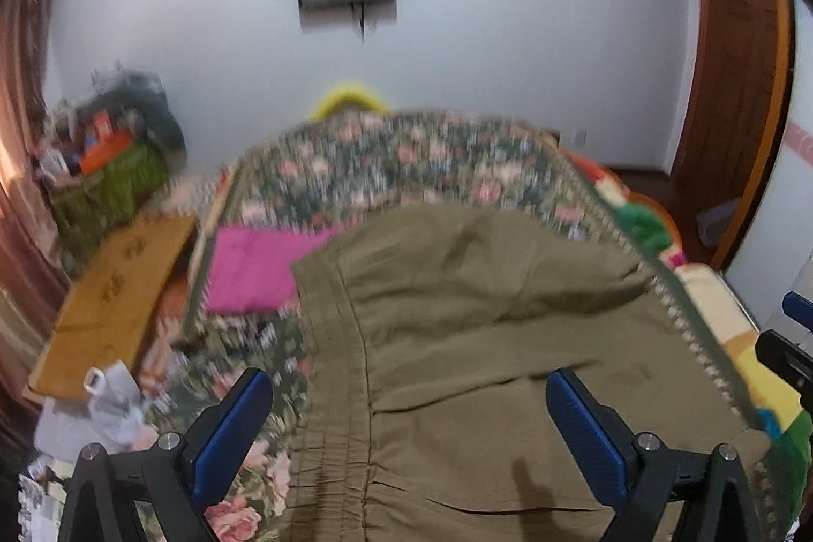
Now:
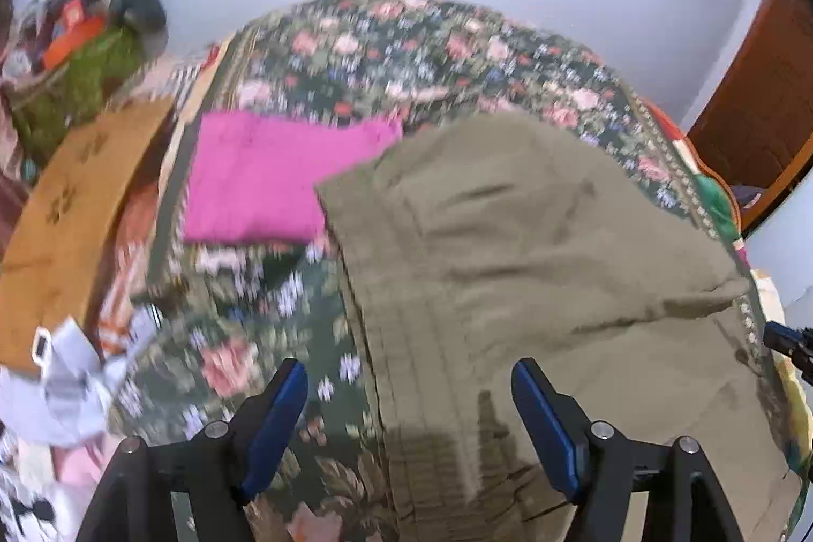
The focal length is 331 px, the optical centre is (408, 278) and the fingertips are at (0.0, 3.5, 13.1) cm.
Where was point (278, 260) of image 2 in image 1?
[268, 323]
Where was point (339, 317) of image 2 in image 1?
[296, 344]
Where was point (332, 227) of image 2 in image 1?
[299, 289]
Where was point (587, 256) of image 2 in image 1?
[460, 280]
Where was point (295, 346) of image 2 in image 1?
[271, 367]
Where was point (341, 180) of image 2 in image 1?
[303, 259]
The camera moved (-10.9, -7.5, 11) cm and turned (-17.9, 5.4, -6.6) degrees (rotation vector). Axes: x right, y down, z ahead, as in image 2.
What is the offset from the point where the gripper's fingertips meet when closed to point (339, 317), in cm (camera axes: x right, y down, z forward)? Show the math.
Same point in image 1: (296, 344)
Lens distortion: small
Without the rotation = (296, 344) rotated by (17.9, -5.4, 6.6) degrees = (260, 225)
Shift in y = 225 − 317 = -92 px
Pixels from centre = 225 − 278 = -53 px
Depth = (focal length × move down − pixels from centre × move ahead) ÷ shift = (331 × (-7.5) − (-53) × 11) ÷ (-92) = (-2482.5 − (-583)) ÷ (-92) = -1899.5 ÷ (-92) = 20.6 cm
Right of the camera = (x − centre x) × depth ÷ focal length = (339 − 408) × 20.6 ÷ 331 = -4.3 cm
Down from the camera = (y − centre y) × depth ÷ focal length = (317 − 278) × 20.6 ÷ 331 = 2.4 cm
Offset = (right, down, depth) − fingertips = (-4.3, 2.4, 20.6) − (0.0, 3.5, 13.1) = (-4.3, -1.1, 7.5) cm
Between the fingers? no
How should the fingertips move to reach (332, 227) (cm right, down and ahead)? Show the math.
Same point in image 1: (299, 289)
Lens distortion: too large to triangulate
Depth by eye ≈ 21.9 cm
Right of the camera ≈ -5.2 cm
Down from the camera ≈ -3.5 cm
Offset = (right, down, depth) − fingertips = (-5.2, -3.5, 21.9) − (0.0, 3.5, 13.1) = (-5.2, -7.0, 8.8) cm
Between the fingers? no
